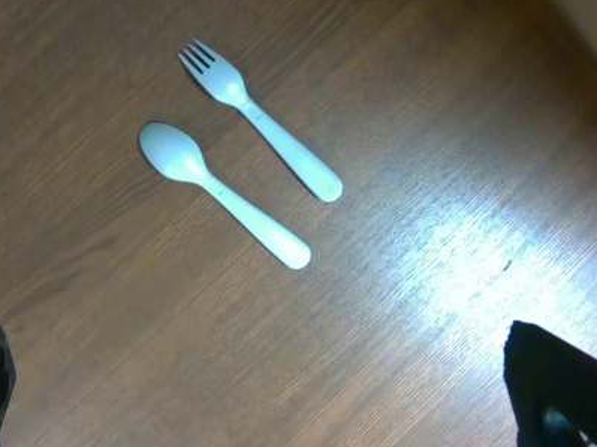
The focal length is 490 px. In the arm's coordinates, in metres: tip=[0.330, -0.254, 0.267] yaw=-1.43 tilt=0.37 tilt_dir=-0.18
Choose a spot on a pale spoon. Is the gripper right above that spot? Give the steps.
Pale spoon: at (222, 193)
Going straight down, the gripper lands at: (202, 195)
Offset right in the image ≈ 0.014 m
Offset up in the image ≈ 0.002 m
Image right, in the arm's axes = (cos(yaw), sin(yaw)) = (cos(-1.43), sin(-1.43)) = (0.140, -0.990)
Image up, in the arm's axes = (-sin(yaw), cos(yaw)) = (0.990, 0.140)
Move = offset right × image right + offset up × image up = 0.014 × (0.140, -0.990) + 0.002 × (0.990, 0.140) = (0.004, -0.014) m
Goal = tip + move = (0.330, -0.254) + (0.004, -0.014) = (0.334, -0.268) m
Distance to move = √(0.004² + (-0.014)²) = 0.015 m
Lined up (within 0.02 m)? 0.015 < 0.02, so yes
